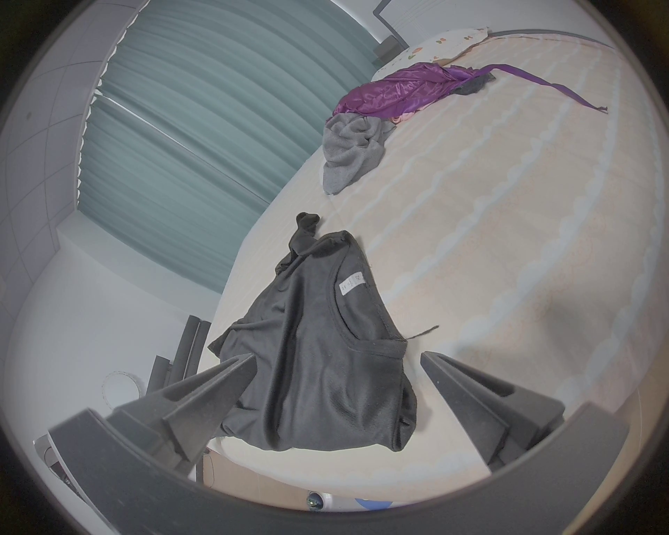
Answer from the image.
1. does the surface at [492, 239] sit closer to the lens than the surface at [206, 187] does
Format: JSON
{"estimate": true}
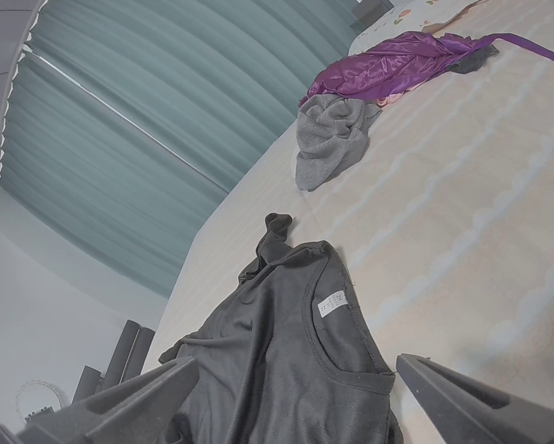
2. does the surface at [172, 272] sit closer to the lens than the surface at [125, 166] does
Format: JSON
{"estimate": false}
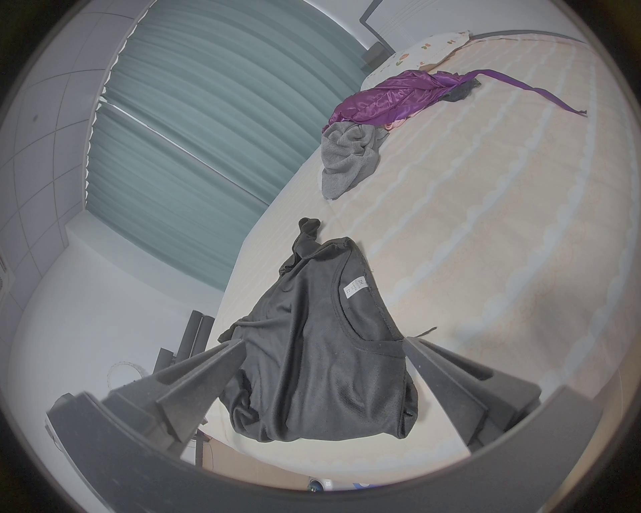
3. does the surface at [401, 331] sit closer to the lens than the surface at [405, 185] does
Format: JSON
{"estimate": true}
